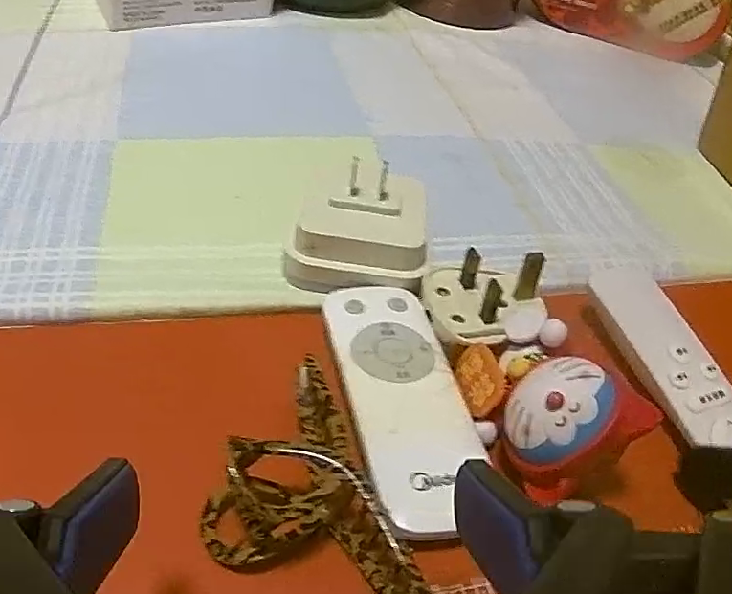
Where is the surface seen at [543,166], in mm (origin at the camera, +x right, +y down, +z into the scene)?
(107, -78, 418)

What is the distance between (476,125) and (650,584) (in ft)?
1.257

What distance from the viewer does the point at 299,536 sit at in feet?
0.687

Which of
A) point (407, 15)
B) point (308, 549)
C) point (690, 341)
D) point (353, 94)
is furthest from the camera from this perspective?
point (407, 15)

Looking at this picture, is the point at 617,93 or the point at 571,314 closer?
the point at 571,314

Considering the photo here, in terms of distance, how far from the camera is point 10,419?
0.229 meters

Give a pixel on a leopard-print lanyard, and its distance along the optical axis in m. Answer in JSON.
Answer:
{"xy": [309, 514], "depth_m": 0.208}

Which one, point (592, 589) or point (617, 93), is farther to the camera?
point (617, 93)

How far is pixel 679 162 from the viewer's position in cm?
45.5

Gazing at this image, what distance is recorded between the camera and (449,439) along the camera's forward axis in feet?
0.775

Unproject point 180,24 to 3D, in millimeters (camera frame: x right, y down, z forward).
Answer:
(-139, -209, 507)

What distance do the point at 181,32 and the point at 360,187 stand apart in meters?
0.277

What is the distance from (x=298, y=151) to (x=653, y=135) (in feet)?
0.872

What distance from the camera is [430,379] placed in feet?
0.841

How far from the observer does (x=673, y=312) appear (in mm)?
301

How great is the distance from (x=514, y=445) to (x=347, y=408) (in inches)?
2.47

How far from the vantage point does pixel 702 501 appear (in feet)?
0.735

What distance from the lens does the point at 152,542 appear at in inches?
8.06
